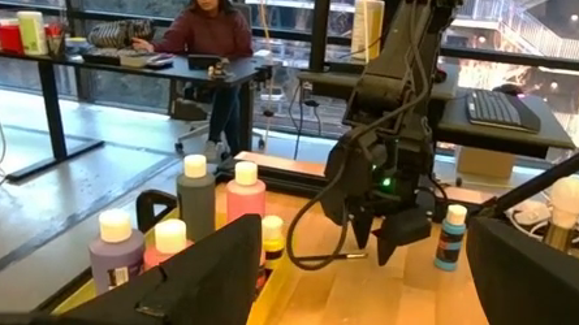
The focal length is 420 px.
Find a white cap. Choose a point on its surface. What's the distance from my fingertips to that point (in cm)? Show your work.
Where the fingertips would meet: pixel (363, 234), depth: about 11.0 cm
White cap: pixel (116, 222), depth: about 38.9 cm
Forward = object depth - fingertip depth = 38.9 - 11.0 = 27.9 cm
Right of the fingertips: about -20.3 cm
Down from the fingertips: about 3.9 cm
Distance = sqrt(forward^2 + right^2 + down^2) = sqrt(27.9^2 + (-20.3)^2 + 3.9^2) = 34.7 cm
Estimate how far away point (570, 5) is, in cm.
306.5
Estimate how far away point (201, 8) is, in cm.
245.6
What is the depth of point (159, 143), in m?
3.346
